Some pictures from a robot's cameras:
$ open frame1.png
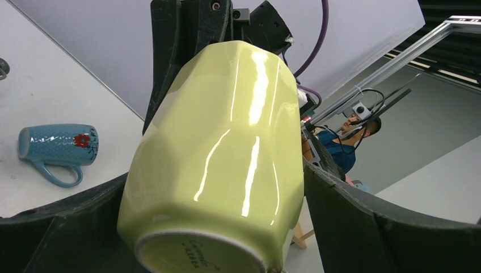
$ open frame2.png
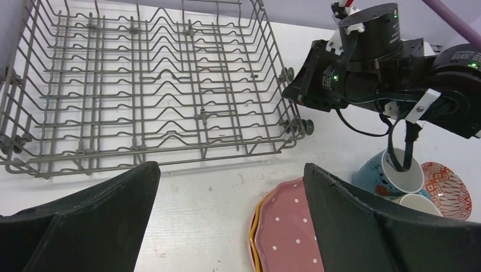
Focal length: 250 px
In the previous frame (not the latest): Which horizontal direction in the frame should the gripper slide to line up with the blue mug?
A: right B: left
B: left
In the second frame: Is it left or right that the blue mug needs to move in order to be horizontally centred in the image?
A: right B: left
B: left
